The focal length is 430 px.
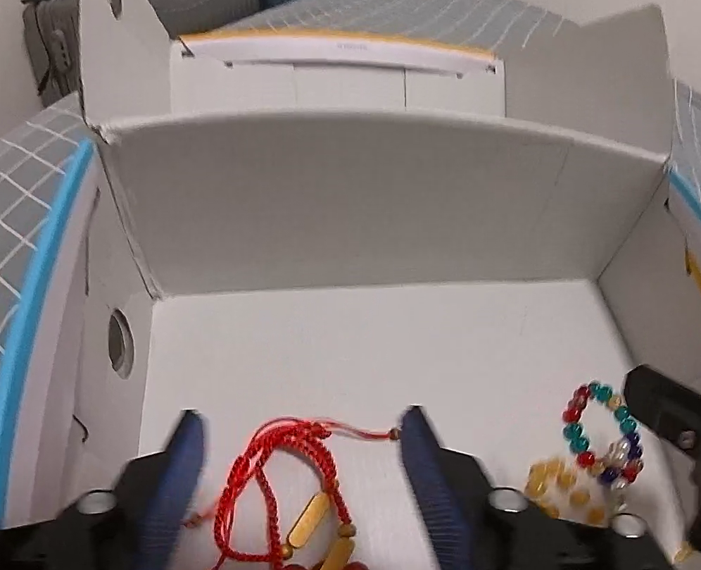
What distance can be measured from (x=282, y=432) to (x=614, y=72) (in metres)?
0.344

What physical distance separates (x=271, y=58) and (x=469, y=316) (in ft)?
0.963

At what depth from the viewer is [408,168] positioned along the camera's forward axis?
20.7 centimetres

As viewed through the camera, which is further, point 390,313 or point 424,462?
point 390,313

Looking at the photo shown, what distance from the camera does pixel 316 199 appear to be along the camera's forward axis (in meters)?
0.213

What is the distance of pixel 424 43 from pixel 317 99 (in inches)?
5.30

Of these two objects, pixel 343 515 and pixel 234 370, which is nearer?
pixel 343 515

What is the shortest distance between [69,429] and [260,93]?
0.346 meters

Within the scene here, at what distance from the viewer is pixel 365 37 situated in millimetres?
383

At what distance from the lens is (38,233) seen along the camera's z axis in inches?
10.64

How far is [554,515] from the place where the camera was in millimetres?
189

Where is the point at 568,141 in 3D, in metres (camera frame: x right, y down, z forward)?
(0.119, -0.078, 0.205)

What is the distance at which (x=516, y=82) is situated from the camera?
40.1 cm

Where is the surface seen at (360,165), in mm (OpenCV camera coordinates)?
(6, -57, 201)

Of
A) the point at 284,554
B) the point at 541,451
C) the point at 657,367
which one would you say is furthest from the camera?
the point at 657,367

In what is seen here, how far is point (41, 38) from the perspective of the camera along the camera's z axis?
0.534m

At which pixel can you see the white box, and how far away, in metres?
(375, 220), 0.230 metres

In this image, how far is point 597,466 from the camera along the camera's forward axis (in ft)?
0.674

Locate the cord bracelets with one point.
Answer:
(289,487)
